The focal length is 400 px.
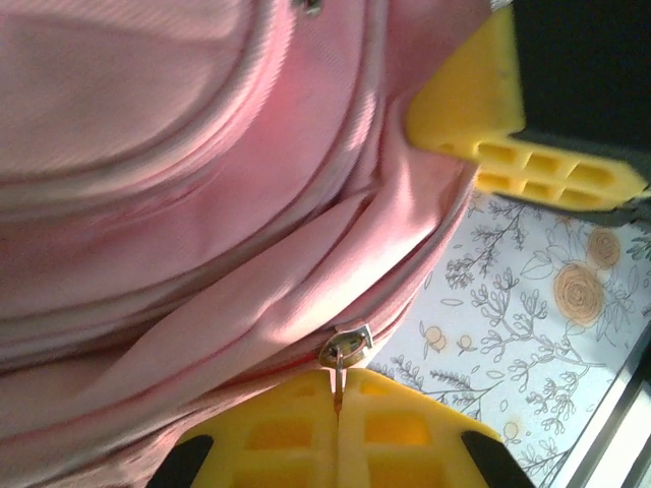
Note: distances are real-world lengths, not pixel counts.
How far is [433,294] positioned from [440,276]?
0.45 inches

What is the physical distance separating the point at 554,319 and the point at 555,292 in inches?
0.67

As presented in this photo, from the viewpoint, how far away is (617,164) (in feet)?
0.289

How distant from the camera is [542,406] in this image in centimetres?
22.5

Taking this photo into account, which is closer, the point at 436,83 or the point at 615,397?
the point at 436,83

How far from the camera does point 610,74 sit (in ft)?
0.284

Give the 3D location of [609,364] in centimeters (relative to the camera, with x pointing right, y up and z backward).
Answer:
(17.5, -7.5, -24.4)

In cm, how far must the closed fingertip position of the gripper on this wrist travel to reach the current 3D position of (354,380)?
1.1

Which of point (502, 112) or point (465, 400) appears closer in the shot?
point (502, 112)

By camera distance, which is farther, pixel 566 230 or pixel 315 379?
pixel 566 230

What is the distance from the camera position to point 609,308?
25.2 cm

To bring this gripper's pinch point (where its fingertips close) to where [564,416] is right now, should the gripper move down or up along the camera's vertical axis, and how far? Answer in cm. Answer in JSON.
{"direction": "down", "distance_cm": 6.6}

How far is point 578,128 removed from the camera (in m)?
0.087

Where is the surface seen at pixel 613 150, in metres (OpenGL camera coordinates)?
(0.062, 0.020, -0.085)

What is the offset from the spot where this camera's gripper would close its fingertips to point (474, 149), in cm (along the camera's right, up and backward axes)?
(3.8, 6.0, -1.4)

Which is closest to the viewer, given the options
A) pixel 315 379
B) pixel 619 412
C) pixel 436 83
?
pixel 315 379

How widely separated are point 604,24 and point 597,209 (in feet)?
0.162

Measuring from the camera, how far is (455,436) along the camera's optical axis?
6.2cm

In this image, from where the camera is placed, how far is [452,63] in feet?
0.358

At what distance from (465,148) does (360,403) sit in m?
0.074

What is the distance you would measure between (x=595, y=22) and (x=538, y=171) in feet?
0.115

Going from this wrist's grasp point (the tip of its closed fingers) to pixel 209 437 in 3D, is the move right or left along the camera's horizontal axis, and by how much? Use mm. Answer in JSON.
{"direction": "left", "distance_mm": 21}

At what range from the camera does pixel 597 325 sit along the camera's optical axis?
24.7cm

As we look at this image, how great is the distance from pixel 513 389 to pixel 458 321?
5.0 centimetres

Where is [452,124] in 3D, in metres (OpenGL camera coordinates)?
(0.034, 0.033, -0.108)

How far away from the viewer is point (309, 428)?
6.9 centimetres

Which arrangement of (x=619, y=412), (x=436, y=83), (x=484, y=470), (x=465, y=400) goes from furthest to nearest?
(x=619, y=412) → (x=465, y=400) → (x=436, y=83) → (x=484, y=470)
